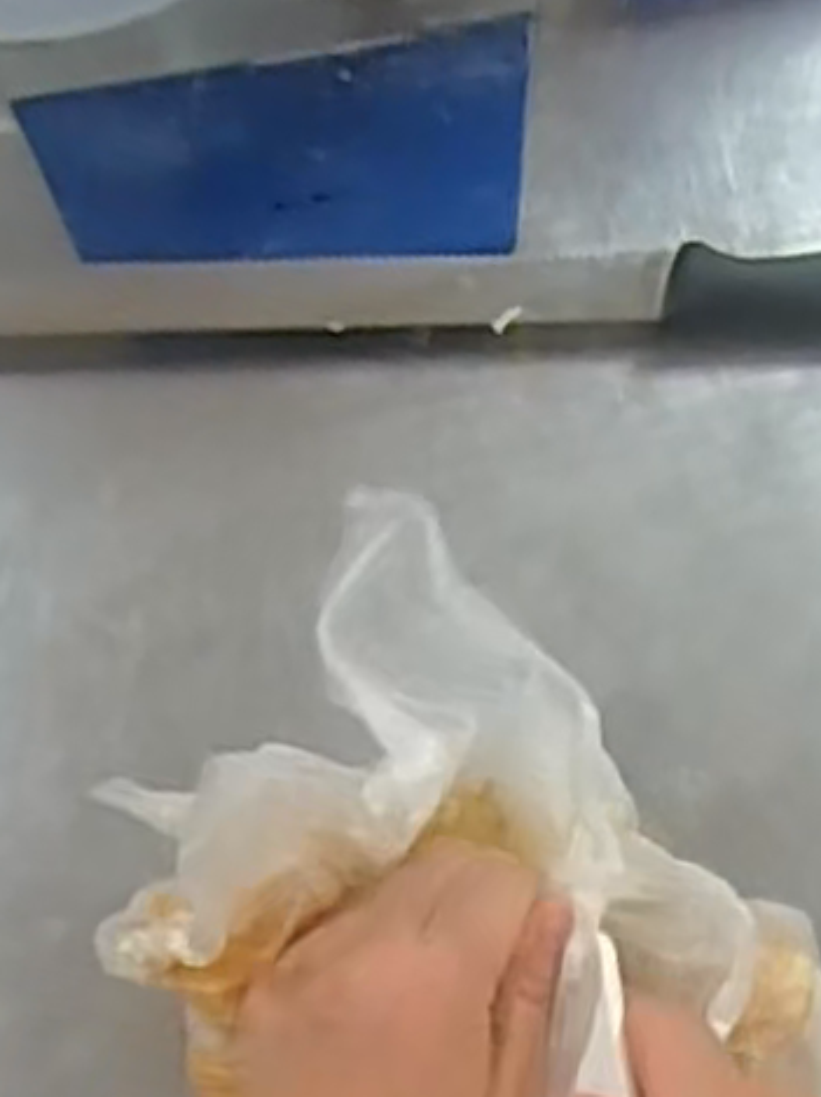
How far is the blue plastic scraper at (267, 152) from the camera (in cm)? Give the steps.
Edge pixels: (43, 182), (528, 96)
True size ≈ 16.8 cm
Apparent size = √((528 - 43)² + (182 - 96)²) = 493 px
Focal length ≈ 1650 px
Distance from the camera = focal length · true size / apparent size = 1650 · 16.8 / 493 = 56.2 cm
